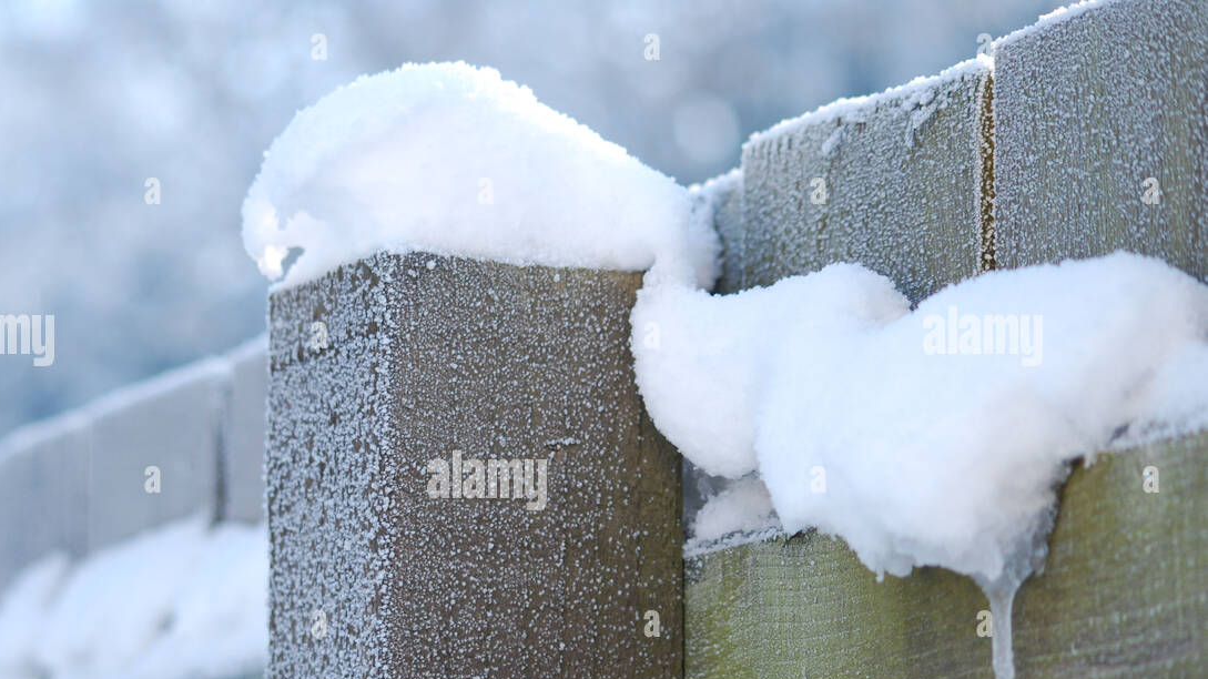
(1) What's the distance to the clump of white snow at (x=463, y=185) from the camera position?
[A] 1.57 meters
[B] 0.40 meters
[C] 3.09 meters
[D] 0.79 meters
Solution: D
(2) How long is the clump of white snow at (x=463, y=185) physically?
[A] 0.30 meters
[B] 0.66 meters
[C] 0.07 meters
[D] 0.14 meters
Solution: D
